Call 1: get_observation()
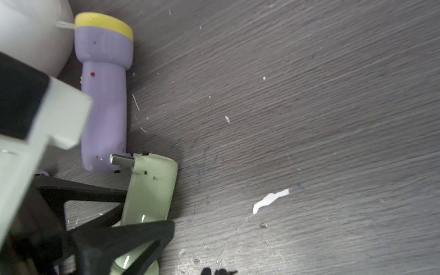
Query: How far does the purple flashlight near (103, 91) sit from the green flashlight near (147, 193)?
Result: 86 millimetres.
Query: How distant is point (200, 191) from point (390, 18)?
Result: 183 millimetres.
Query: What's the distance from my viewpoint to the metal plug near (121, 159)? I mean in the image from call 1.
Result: 174 millimetres.
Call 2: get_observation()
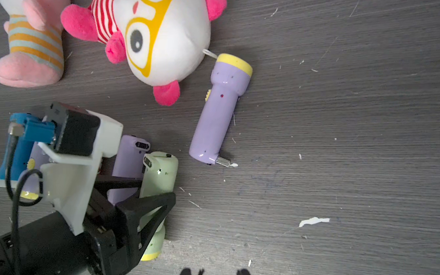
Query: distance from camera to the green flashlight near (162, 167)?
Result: 251 millimetres.
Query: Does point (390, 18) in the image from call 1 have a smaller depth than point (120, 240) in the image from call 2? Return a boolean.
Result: True
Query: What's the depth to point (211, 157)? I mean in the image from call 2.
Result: 260 millimetres.
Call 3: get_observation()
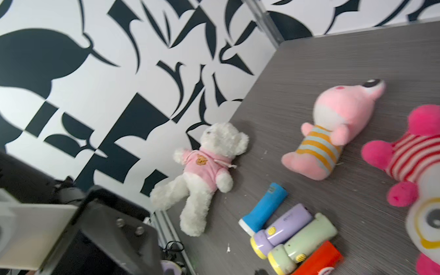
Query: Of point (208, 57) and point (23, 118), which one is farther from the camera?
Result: Point (208, 57).
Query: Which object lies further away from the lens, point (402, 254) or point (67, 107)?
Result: Point (67, 107).
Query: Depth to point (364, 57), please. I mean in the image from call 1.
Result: 159 millimetres.
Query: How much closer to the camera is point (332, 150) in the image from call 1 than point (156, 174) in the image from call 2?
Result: 87 millimetres.
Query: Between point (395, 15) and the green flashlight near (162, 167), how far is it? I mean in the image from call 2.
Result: 303 millimetres.
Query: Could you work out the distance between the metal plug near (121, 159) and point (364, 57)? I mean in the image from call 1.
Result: 193 millimetres.
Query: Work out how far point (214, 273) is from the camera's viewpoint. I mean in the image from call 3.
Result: 492 millimetres.
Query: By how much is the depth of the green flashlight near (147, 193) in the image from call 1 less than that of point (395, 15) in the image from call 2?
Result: 79 millimetres.
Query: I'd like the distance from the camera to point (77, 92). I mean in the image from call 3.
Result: 622 millimetres.
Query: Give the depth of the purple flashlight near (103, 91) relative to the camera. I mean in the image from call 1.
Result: 184 millimetres.
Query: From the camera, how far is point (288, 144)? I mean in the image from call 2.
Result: 267 millimetres.
